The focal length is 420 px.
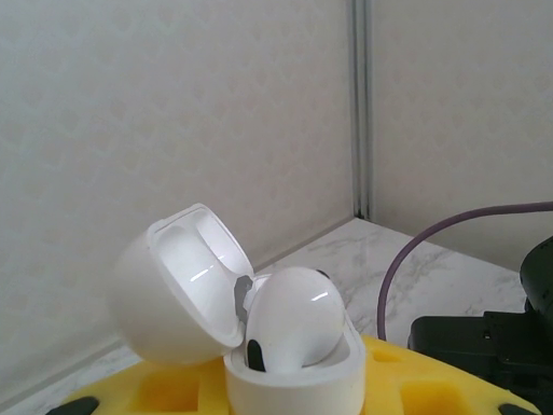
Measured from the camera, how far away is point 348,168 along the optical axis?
952 mm

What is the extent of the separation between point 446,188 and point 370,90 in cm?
25.8

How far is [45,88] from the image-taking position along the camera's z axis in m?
0.519

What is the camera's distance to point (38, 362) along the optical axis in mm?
598

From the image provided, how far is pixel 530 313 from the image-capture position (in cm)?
27.6

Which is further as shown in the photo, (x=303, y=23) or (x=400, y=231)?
(x=400, y=231)

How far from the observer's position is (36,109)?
518mm

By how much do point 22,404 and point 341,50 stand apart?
2.592ft

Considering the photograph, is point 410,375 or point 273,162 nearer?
point 410,375

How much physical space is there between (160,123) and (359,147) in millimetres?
469

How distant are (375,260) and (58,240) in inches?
20.68

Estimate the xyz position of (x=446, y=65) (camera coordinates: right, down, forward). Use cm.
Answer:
(30.5, -25.4, 74.7)

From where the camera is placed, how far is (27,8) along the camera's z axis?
48.7cm

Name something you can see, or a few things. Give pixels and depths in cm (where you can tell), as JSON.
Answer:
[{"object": "seated earbud", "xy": [294, 316], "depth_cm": 6.0}, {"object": "walls", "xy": [113, 98], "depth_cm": 57.3}, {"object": "purple cable", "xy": [465, 218]}]

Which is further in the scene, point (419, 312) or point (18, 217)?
point (419, 312)

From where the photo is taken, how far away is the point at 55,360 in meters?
0.613

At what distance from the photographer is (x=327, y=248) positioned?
2.753ft

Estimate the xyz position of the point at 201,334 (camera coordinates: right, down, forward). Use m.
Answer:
(-0.010, 0.017, 0.054)
